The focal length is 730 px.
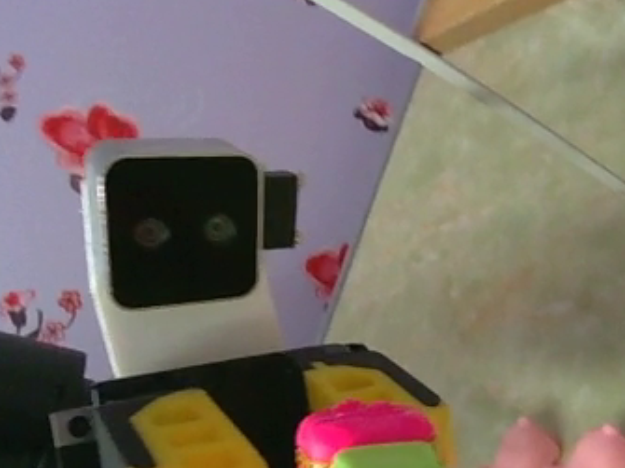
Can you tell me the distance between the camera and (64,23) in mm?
702

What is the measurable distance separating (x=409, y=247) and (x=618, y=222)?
228mm

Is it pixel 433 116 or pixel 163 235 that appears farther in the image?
pixel 433 116

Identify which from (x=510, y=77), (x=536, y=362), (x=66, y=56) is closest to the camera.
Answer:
(x=536, y=362)

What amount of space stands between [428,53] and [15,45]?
1.659 ft

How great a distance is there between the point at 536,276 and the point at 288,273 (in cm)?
38.1

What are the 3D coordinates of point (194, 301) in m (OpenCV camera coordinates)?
(-0.032, 0.019, 0.207)

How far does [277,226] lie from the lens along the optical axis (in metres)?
0.222

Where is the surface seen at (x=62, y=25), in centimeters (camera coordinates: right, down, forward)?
(-21.7, -18.1, 70.1)

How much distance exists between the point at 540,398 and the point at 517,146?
0.630ft

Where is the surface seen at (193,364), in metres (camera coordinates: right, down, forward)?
(-0.034, 0.038, 0.214)

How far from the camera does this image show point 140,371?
208 mm

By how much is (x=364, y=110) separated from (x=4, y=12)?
1.119ft

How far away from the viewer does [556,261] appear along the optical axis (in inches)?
16.21

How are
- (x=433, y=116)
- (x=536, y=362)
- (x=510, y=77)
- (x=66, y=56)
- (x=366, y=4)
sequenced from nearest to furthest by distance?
1. (x=536, y=362)
2. (x=510, y=77)
3. (x=433, y=116)
4. (x=66, y=56)
5. (x=366, y=4)

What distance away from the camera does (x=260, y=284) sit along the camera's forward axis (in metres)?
0.215

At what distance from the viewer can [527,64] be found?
531 millimetres

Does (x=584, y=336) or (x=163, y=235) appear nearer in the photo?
(x=163, y=235)

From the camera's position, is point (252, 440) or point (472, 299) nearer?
point (252, 440)

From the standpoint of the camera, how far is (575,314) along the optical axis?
0.381 metres

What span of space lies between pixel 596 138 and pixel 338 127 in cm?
39.5

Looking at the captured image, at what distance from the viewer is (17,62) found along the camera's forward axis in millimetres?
689

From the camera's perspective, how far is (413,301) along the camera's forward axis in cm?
54.8
